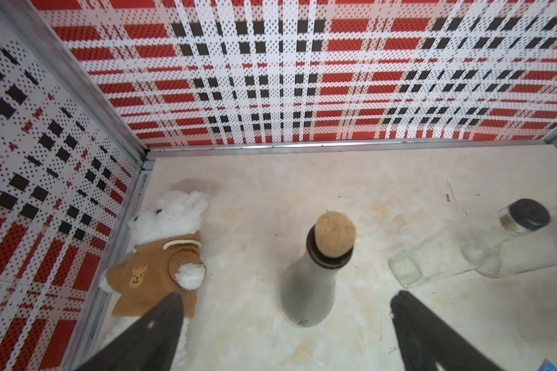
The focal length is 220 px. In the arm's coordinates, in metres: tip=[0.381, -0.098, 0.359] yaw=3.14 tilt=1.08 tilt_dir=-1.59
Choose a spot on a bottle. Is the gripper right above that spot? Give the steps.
Bottle: at (321, 256)
Where the gripper would land: (284, 334)
Offset right in the picture ≈ 0.020 m
Offset up in the picture ≈ 0.024 m
Picture right, in the arm's axes = (cos(yaw), sin(yaw)) = (cos(3.14), sin(3.14)) = (-1.000, 0.002)
Picture up, in the arm's axes = (-sin(yaw), cos(yaw)) = (-0.002, -1.000)
Move = offset right × picture right + offset up × picture up = 0.020 × (-1.000, 0.002) + 0.024 × (-0.002, -1.000) = (-0.020, -0.024) m
New position = tip + move = (0.381, -0.098) + (-0.020, -0.024) = (0.361, -0.122) m
Length of the move = √((-0.020)² + (-0.024)²) = 0.031 m
Lined up (within 0.02 m)? 0.031 ≥ 0.02, so no
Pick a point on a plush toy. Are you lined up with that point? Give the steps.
Plush toy: at (163, 268)
Where the gripper would land: (284, 334)
Offset right in the picture ≈ -0.189 m
Offset up in the picture ≈ 0.078 m
Picture right, in the arm's axes = (cos(yaw), sin(yaw)) = (cos(3.14), sin(3.14)) = (-1.000, 0.002)
Picture up, in the arm's axes = (-sin(yaw), cos(yaw)) = (-0.002, -1.000)
Move = offset right × picture right + offset up × picture up = -0.189 × (-1.000, 0.002) + 0.078 × (-0.002, -1.000) = (0.189, -0.078) m
New position = tip + move = (0.381, -0.098) + (0.189, -0.078) = (0.570, -0.176) m
Length of the move = √(0.189² + (-0.078)²) = 0.204 m
Lined up (within 0.02 m)? 0.204 ≥ 0.02, so no
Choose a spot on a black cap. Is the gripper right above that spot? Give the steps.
Black cap: at (530, 214)
Where the gripper would land: (284, 334)
Offset right in the picture ≈ 0.237 m
Offset up in the picture ≈ 0.081 m
Picture right, in the arm's axes = (cos(yaw), sin(yaw)) = (cos(3.14), sin(3.14)) = (-1.000, 0.002)
Picture up, in the arm's axes = (-sin(yaw), cos(yaw)) = (-0.002, -1.000)
Move = offset right × picture right + offset up × picture up = 0.237 × (-1.000, 0.002) + 0.081 × (-0.002, -1.000) = (-0.237, -0.081) m
New position = tip + move = (0.381, -0.098) + (-0.237, -0.081) = (0.144, -0.179) m
Length of the move = √((-0.237)² + (-0.081)²) = 0.250 m
Lined up (within 0.02 m)? 0.250 ≥ 0.02, so no
